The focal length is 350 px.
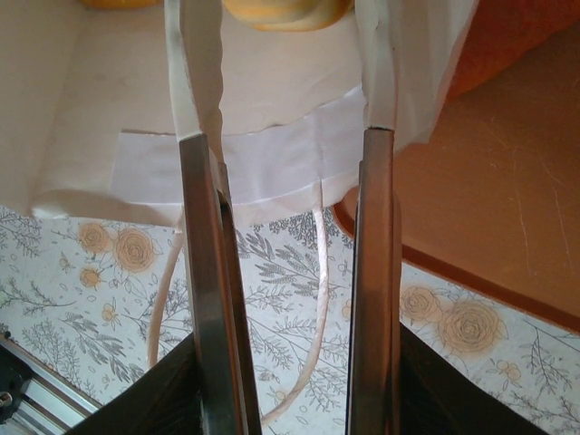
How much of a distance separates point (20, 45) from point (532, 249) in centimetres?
32.2

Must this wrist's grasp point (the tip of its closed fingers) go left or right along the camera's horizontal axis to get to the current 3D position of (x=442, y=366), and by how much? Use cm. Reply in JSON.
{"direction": "right", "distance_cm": 2.6}

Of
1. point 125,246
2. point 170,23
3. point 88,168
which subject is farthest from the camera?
point 125,246

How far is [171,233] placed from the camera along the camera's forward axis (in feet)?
0.976

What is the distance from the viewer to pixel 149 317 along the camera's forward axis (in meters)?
0.315

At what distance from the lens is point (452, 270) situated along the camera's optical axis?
0.252 m

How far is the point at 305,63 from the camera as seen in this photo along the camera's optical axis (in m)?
0.189

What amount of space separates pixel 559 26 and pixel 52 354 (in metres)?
0.481

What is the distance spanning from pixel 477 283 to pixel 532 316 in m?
0.048

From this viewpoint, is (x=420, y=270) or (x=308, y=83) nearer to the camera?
(x=308, y=83)

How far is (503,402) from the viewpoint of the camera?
0.265 meters

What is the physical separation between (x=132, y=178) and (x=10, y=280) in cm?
26.0

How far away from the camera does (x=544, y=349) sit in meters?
0.253

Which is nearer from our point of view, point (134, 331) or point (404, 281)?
point (404, 281)

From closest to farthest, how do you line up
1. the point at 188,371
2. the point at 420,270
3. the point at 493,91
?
the point at 188,371 → the point at 493,91 → the point at 420,270

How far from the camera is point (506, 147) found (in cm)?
23.3

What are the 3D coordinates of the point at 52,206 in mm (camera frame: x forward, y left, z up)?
(167, 114, 7)

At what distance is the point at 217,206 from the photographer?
0.083 meters

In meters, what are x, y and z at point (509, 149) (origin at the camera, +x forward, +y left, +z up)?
(0.233, -0.146, 0.047)

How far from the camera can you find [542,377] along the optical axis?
0.256 m

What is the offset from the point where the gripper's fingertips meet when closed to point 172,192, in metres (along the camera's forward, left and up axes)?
(0.085, 0.063, 0.047)

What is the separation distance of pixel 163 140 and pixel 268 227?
4.47 inches

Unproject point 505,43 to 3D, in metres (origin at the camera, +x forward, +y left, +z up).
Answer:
(0.194, -0.119, 0.099)

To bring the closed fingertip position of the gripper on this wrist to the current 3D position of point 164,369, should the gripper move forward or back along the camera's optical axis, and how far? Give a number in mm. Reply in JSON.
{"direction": "back", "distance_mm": 30}

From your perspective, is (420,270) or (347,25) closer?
(347,25)

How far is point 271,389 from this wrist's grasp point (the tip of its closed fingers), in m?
0.236

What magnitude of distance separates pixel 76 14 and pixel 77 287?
231 millimetres
